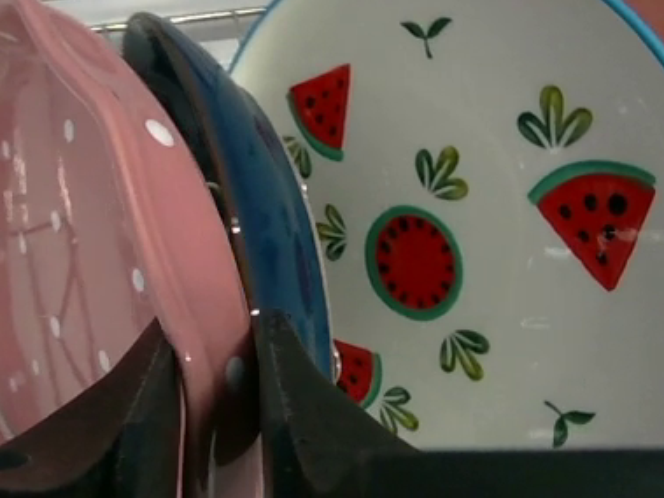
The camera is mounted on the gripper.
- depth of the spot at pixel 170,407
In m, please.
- 0.103 metres
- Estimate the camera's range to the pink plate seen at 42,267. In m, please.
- 0.210 metres
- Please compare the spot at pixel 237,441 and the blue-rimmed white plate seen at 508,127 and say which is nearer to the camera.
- the spot at pixel 237,441
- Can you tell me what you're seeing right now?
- I see a close-up of a pink dish with white spots, a dark blue dish and a white plate decorated with watermelons and leaves, with my gripper at the bottom and part of a metal rack at the top.
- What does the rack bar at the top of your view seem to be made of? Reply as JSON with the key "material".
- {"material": "metal"}
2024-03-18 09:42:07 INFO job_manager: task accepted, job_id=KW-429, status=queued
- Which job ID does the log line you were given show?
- KW-429
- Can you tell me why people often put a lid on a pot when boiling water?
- A lid traps heat, so the water boils sooner and less energy is used.
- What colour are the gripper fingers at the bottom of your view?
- The gripper fingers are black.
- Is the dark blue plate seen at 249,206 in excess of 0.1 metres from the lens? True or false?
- true
